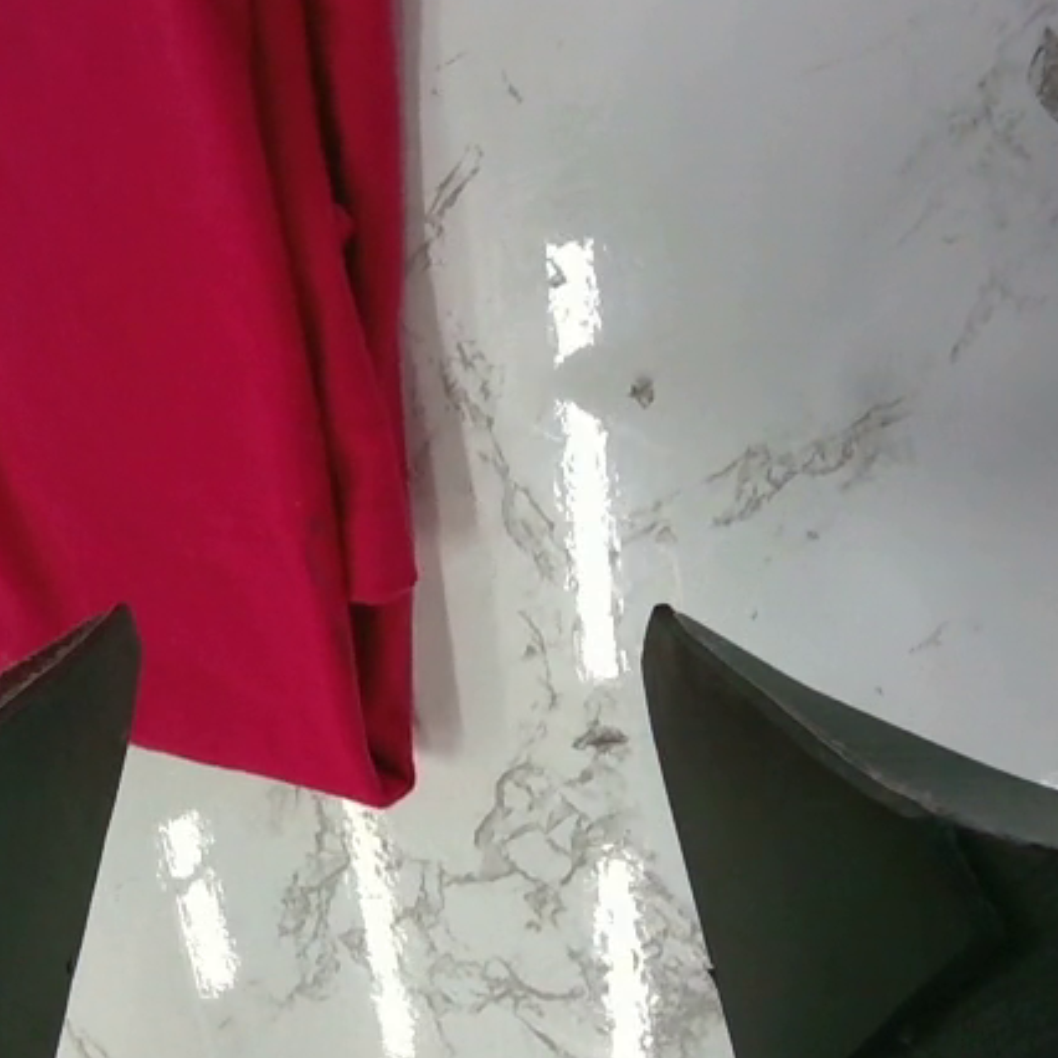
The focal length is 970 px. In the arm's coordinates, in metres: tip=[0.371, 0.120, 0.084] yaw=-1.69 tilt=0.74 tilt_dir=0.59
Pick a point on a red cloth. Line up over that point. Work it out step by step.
Red cloth: at (60, 192)
Going straight down, the gripper lands at: (563, 505)
Error right in the image ~ -0.109 m
Error up in the image ~ 0.064 m
Image right, in the arm's axes = (cos(yaw), sin(yaw)) = (cos(-1.69), sin(-1.69)) = (-0.119, -0.993)
Image up, in the arm's axes = (-sin(yaw), cos(yaw)) = (0.993, -0.119)
Move = error right * image right + error up * image up = -0.109 * (-0.119, -0.993) + 0.064 * (0.993, -0.119) = (0.077, 0.101) m
Target = tip + move = (0.371, 0.120) + (0.077, 0.101) = (0.448, 0.221) m
Length of the move = sqrt(0.077**2 + 0.101**2) = 0.127 m
Lined up before the move (within 0.02 m)? 0.127 >= 0.02, so no
